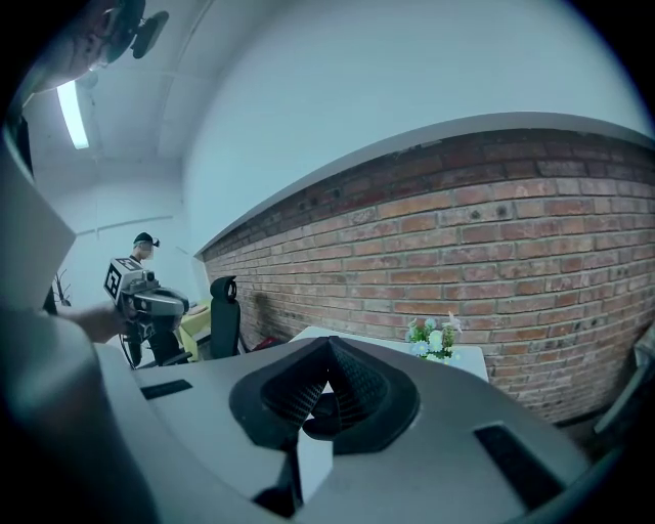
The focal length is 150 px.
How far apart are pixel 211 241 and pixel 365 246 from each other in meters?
1.443

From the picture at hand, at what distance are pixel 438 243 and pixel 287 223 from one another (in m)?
0.687

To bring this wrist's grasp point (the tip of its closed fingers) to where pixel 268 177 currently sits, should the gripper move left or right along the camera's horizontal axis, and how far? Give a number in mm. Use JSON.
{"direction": "left", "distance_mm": 250}

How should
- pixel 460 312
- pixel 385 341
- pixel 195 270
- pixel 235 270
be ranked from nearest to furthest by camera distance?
pixel 460 312
pixel 385 341
pixel 235 270
pixel 195 270

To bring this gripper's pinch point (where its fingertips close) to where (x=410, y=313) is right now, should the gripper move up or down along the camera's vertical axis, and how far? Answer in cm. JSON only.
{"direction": "down", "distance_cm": 14.4}

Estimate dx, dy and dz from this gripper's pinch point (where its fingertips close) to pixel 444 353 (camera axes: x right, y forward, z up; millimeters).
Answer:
(292, 187, -175)

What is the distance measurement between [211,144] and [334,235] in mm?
1372

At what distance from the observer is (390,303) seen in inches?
22.03

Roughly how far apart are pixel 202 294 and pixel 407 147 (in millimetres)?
2995

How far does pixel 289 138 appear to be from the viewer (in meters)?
0.487

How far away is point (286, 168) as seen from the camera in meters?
0.525

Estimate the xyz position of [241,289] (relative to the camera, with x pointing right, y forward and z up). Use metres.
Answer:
(-0.827, 1.332, -0.266)

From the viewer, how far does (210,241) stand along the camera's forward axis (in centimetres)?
125.0

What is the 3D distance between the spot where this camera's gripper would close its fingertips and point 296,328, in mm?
940

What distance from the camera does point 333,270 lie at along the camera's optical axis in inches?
26.85

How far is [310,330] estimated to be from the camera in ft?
2.624

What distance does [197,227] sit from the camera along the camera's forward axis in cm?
147.9

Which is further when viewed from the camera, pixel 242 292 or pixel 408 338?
pixel 242 292

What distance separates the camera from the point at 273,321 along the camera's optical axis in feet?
3.589

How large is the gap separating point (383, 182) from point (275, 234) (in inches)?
24.95

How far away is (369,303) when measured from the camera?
611 mm

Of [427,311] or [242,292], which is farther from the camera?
[242,292]

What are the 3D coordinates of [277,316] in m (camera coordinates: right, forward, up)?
(-0.365, 1.043, -0.401)

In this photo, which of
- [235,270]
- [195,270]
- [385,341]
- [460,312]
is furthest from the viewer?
[195,270]

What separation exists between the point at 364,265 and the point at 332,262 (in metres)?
0.152

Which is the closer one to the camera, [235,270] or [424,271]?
[424,271]

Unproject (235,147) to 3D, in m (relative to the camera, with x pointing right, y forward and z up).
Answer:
(-0.545, 0.707, 0.665)
